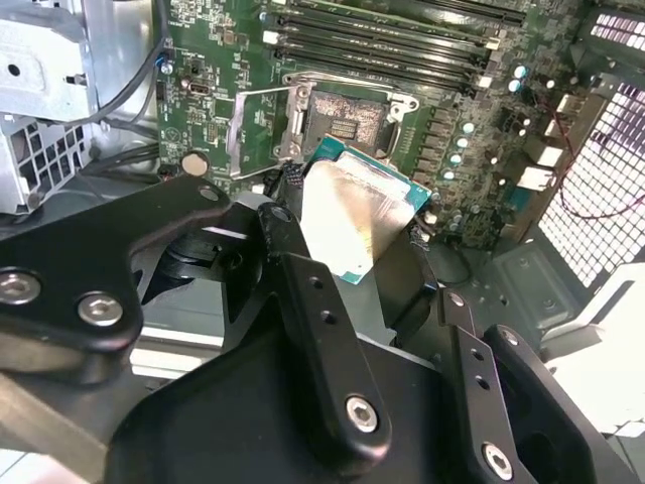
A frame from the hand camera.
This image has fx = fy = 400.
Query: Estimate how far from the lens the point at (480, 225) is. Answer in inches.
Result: Close to 14.2 inches.
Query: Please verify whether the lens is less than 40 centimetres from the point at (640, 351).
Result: yes
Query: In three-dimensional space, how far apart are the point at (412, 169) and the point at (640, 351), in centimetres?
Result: I get 19.5 centimetres.
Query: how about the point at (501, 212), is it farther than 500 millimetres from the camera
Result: no
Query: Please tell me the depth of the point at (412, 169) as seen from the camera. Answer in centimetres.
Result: Approximately 32.9 centimetres.
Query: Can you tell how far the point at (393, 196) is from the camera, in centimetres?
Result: Roughly 14.2 centimetres.
